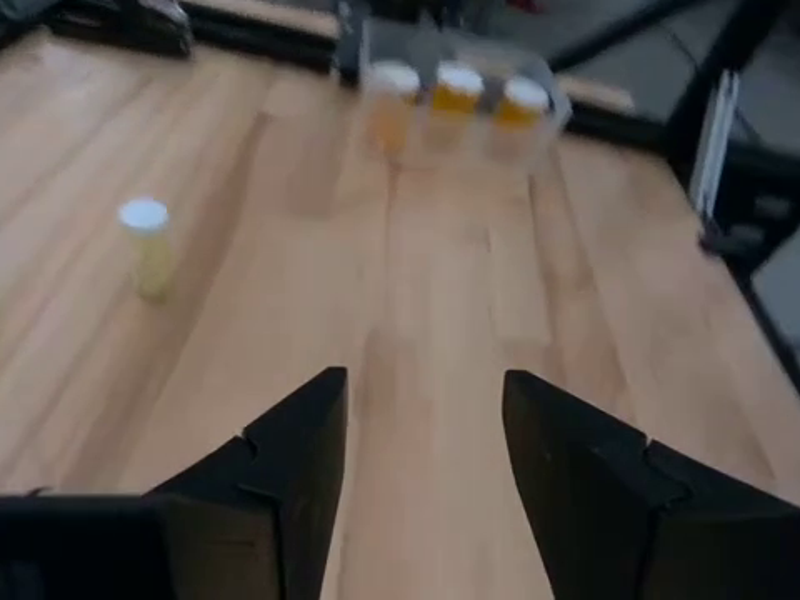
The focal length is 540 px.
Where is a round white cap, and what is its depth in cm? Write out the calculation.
Location: (459, 77)
Edges: (437, 70), (483, 85)
Size in pixels = √((483 - 437)² + (85 - 70)²) = 48 px
True size ≈ 4.7 cm
Depth = focal length · true size / size in pixels = 540 · 4.7 / 48 = 52.9 cm
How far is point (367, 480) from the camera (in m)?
0.291
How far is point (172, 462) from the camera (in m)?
0.275
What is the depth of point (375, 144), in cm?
51.0
